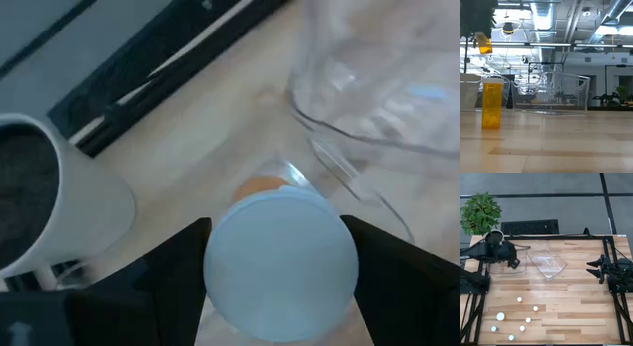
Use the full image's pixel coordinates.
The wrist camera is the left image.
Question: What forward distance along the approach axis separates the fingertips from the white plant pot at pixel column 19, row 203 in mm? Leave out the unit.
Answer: 123

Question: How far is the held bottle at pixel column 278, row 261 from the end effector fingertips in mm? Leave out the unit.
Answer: 26

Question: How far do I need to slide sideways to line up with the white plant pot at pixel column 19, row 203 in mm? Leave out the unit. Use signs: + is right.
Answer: -189

